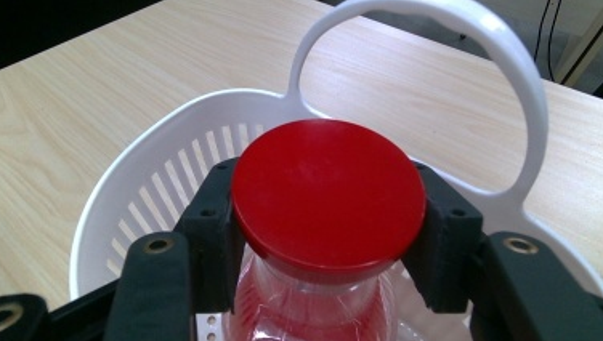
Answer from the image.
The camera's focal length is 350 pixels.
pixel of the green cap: No green cap visible
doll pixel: No doll visible
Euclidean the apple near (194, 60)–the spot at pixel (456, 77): Not visible
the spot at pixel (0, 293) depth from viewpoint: 0.193 metres
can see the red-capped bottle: Yes
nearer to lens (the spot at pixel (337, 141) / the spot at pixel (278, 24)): The spot at pixel (337, 141)
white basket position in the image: (121, 204)
